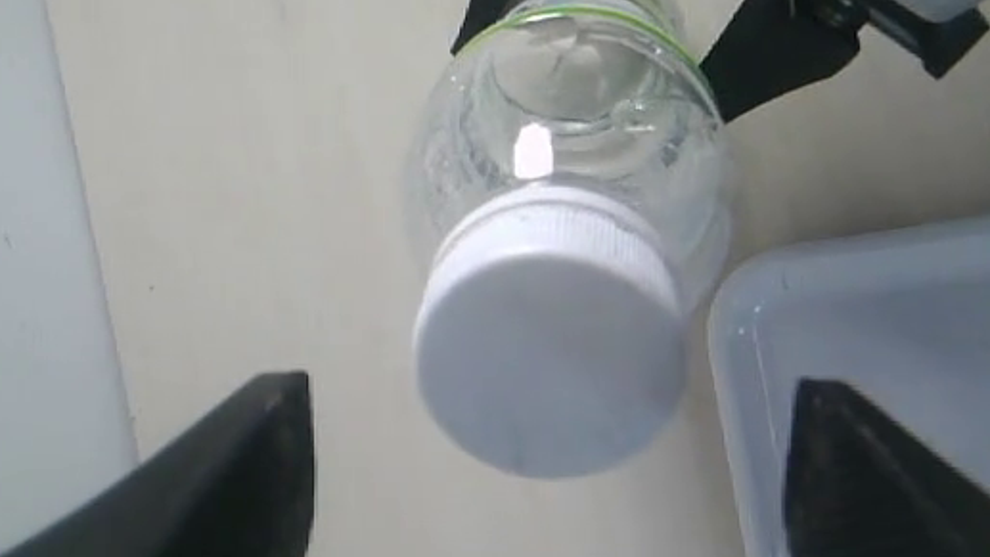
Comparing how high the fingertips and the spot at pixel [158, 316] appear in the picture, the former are lower.
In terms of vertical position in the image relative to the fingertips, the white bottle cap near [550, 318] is further up.
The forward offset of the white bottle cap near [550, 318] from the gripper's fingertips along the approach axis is 0.009 m.
